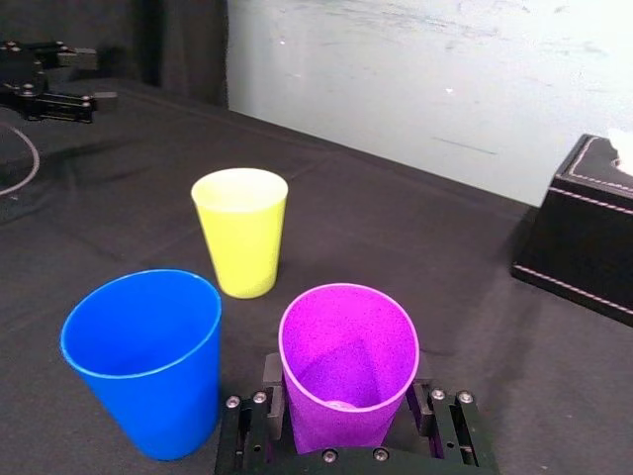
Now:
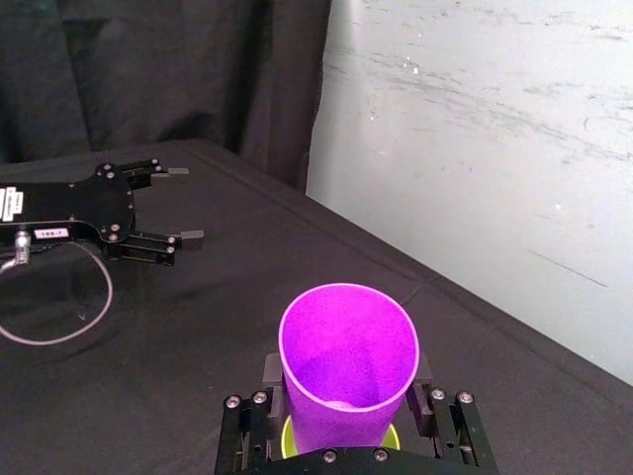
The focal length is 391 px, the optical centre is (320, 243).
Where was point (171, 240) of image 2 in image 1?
[86, 98]
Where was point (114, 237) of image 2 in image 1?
[28, 92]
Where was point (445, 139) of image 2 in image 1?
[349, 48]
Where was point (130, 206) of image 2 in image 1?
[40, 72]
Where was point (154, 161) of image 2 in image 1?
[59, 43]
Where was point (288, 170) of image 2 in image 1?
[209, 102]
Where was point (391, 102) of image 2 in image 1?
[296, 22]
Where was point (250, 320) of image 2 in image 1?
[177, 186]
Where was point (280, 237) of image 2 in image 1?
[201, 135]
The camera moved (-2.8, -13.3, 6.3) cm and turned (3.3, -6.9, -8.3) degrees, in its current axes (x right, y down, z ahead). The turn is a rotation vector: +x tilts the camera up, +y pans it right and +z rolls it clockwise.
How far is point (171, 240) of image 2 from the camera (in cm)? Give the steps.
Same point in image 1: (86, 98)
Lens distortion: small
With the camera's turn undone = (86, 98) rotated by (-3.3, 6.9, 8.3) degrees = (169, 104)
Shift in y = 104 - 240 = -136 px
Pixels from centre = 104 - 243 = -139 px
Depth = (focal length · move down - pixels from centre · move ahead) / shift = (391 · (-13.3) - (-139) · 6.3) / (-136) = (-5200.3 - (-875.7)) / (-136) = -4324.6 / (-136) = 31.8 cm
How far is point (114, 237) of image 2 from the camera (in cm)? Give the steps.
Same point in image 1: (28, 92)
Lens distortion: small
With the camera's turn undone = (28, 92) rotated by (-3.3, 6.9, 8.3) degrees = (121, 94)
Shift in y = 94 - 237 = -143 px
Pixels from centre = 94 - 243 = -149 px
Depth = (focal length · move down - pixels from centre · move ahead) / shift = (391 · (-13.3) - (-149) · 6.3) / (-143) = (-5200.3 - (-938.7)) / (-143) = -4261.6 / (-143) = 29.8 cm
